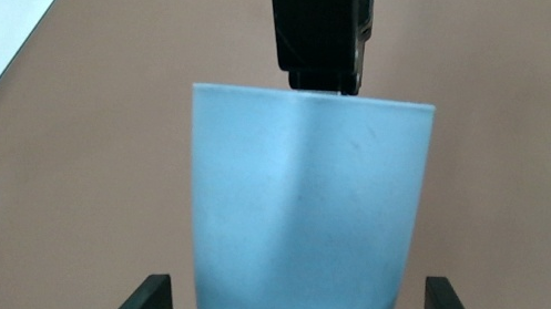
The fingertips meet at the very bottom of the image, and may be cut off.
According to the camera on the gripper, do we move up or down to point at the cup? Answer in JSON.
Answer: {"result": "up"}
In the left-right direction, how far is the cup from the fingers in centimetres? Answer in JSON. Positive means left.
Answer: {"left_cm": -0.4}
